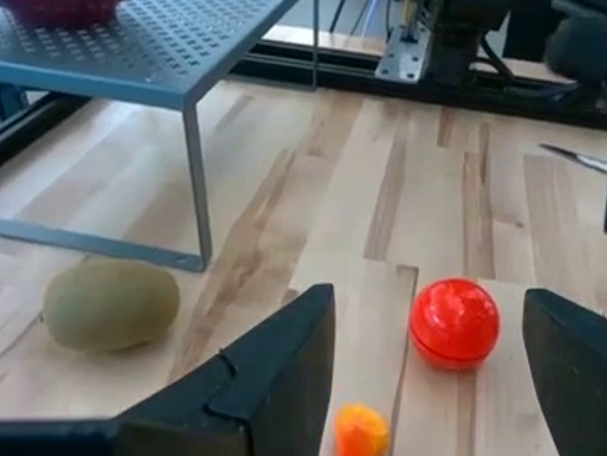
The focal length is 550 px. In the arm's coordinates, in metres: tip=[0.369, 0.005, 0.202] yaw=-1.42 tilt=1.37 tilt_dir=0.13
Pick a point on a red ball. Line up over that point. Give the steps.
Red ball: pixel (453, 315)
Where the gripper would land: below the picture
Offset right in the picture ≈ 0.048 m
Offset up in the picture ≈ 0.155 m
Picture right, in the arm's axes = (cos(yaw), sin(yaw)) = (cos(-1.42), sin(-1.42)) = (0.150, -0.989)
Picture up, in the arm's axes = (-sin(yaw), cos(yaw)) = (0.989, 0.150)
Move = offset right × picture right + offset up × picture up = 0.048 × (0.150, -0.989) + 0.155 × (0.989, 0.150) = (0.160, -0.024) m
New position = tip + move = (0.369, 0.005) + (0.160, -0.024) = (0.529, -0.019) m
Length of the move = √(0.160² + (-0.024)²) = 0.162 m
Lined up already (within 0.02 m)? 0.162 ≥ 0.02, so no
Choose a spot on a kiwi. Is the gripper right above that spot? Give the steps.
Kiwi: pixel (110, 310)
Where the gripper would land: below the picture
Offset right in the picture ≈ -0.143 m
Offset up in the picture ≈ 0.139 m
Picture right, in the arm's axes = (cos(yaw), sin(yaw)) = (cos(-1.42), sin(-1.42)) = (0.150, -0.989)
Picture up, in the arm's axes = (-sin(yaw), cos(yaw)) = (0.989, 0.150)
Move = offset right × picture right + offset up × picture up = -0.143 × (0.150, -0.989) + 0.139 × (0.989, 0.150) = (0.116, 0.162) m
New position = tip + move = (0.369, 0.005) + (0.116, 0.162) = (0.485, 0.167) m
Length of the move = √(0.116² + 0.162²) = 0.199 m
Lined up (within 0.02 m)? 0.199 ≥ 0.02, so no
